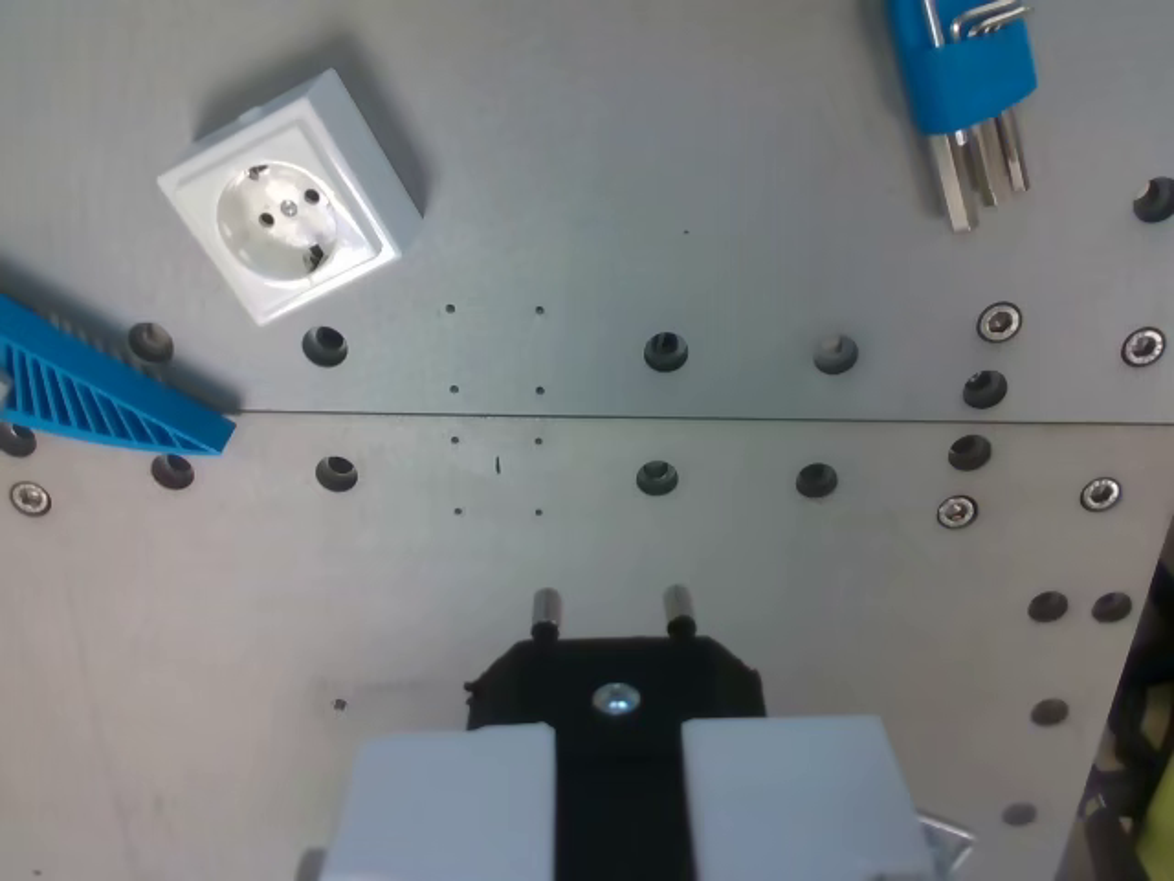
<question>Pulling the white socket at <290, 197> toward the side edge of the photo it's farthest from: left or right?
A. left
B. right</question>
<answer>B.</answer>
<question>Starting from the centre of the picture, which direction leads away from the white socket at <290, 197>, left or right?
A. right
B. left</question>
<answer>A.</answer>
